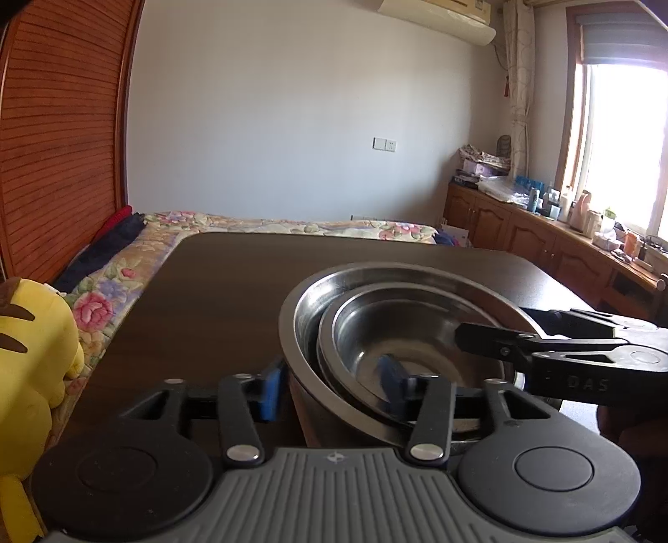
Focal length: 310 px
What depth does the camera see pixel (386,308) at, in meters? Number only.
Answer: 0.215
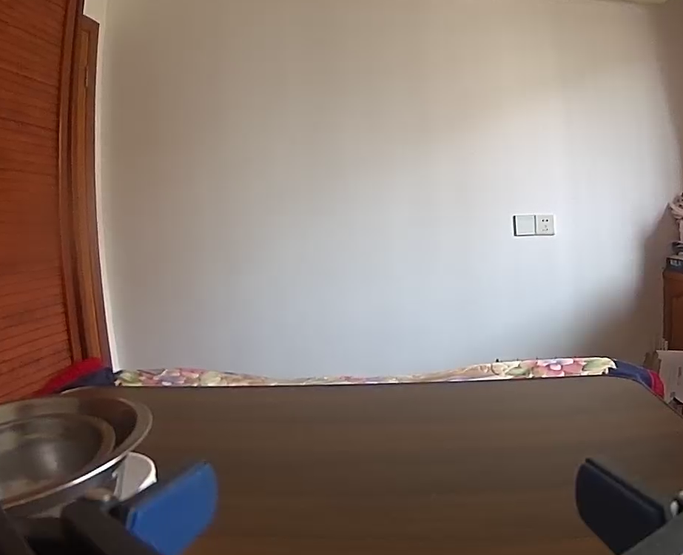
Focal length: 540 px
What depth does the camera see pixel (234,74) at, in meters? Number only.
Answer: 2.331
